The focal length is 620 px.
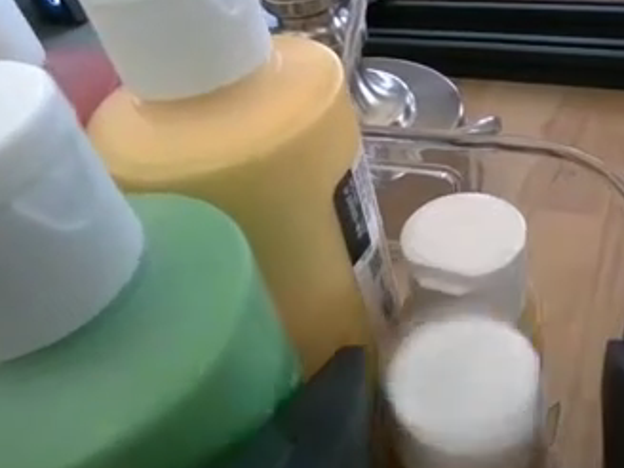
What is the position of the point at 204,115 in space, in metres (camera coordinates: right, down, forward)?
(-0.017, -0.020, 0.109)

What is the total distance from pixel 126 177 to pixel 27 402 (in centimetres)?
4.4

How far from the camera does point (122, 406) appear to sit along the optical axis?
0.075 m

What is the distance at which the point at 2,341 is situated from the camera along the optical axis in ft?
0.258

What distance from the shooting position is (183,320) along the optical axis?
0.082 m

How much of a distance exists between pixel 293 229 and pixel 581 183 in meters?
0.214

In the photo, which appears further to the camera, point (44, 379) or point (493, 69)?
point (493, 69)

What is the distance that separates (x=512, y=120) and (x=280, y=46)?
0.798 ft

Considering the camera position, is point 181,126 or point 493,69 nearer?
point 181,126

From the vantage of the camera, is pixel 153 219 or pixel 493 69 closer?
pixel 153 219

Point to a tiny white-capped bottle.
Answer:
(457, 392)

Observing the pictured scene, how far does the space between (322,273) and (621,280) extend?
16.4 cm

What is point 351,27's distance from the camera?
0.870ft

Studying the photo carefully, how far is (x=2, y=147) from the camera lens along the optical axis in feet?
0.229

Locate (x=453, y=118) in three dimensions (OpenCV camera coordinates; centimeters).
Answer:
(6.7, -5.4, 28.8)

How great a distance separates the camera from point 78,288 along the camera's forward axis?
8.1cm

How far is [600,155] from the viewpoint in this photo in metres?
0.295

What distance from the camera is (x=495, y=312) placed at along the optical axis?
126mm
